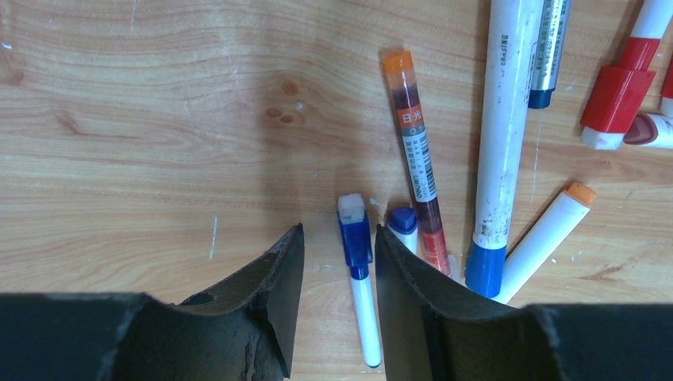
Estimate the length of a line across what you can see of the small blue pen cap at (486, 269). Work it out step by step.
Actual size: about 1.6 cm
Opposite edges: (467, 267), (502, 272)
Size in the image = sqrt((502 - 467)^2 + (272 - 267)^2) = 35 px
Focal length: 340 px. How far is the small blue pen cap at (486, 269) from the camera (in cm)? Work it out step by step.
Distance = focal length * actual size / size in the image = 340 * 1.6 / 35 = 15.5 cm
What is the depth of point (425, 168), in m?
0.134
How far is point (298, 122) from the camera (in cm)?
12.8
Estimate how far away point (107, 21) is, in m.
0.106
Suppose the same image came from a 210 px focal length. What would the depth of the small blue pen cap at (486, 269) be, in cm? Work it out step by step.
Distance = focal length * actual size / size in the image = 210 * 1.6 / 35 = 9.6 cm
